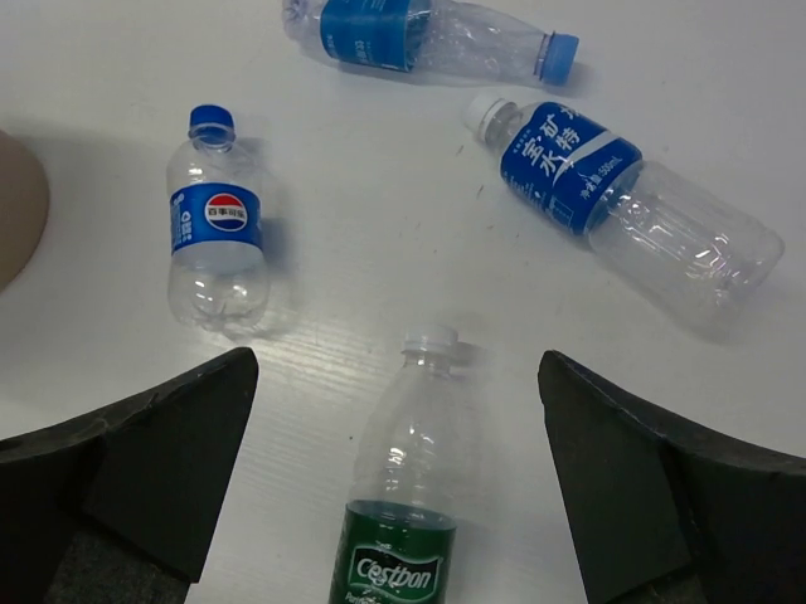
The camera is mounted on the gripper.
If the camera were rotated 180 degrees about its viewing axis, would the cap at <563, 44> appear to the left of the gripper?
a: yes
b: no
a

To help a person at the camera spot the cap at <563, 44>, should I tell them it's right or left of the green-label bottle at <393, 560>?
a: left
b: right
b

